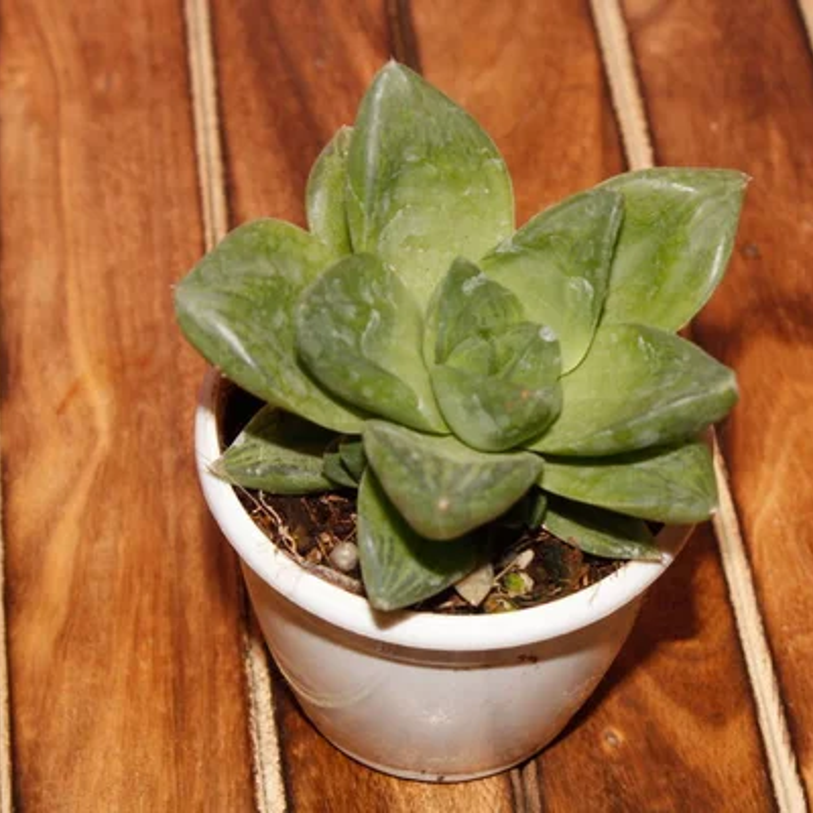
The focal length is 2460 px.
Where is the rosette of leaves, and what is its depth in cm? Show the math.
Pixel: (472, 344)
Edge pixels: (175, 299), (732, 385)
Apparent span = √((732 - 175)² + (385 - 299)²) = 564 px
Real span ≈ 8.7 cm
Depth = focal length · real span / apparent span = 2460 · 8.7 / 564 = 37.9 cm
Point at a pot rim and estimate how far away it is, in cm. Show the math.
Pixel: (409, 620)
Edge pixels: (210, 511), (612, 612)
Apparent span = √((612 - 210)² + (612 - 511)²) = 414 px
Real span ≈ 6.6 cm
Depth = focal length · real span / apparent span = 2460 · 6.6 / 414 = 39.2 cm
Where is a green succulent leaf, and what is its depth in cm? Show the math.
Pixel: (423, 181)
Edge pixels: (391, 64), (429, 299)
Apparent span = √((429 - 391)² + (299 - 64)²) = 238 px
Real span ≈ 3.8 cm
Depth = focal length · real span / apparent span = 2460 · 3.8 / 238 = 39.3 cm
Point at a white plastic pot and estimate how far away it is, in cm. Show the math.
Pixel: (427, 657)
Edge pixels: (253, 600), (586, 698)
Apparent span = √((586 - 253)² + (698 - 600)²) = 347 px
Real span ≈ 5.8 cm
Depth = focal length · real span / apparent span = 2460 · 5.8 / 347 = 41.1 cm
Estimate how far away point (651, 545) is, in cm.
39.5
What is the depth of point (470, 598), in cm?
39.3
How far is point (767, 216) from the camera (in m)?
0.535
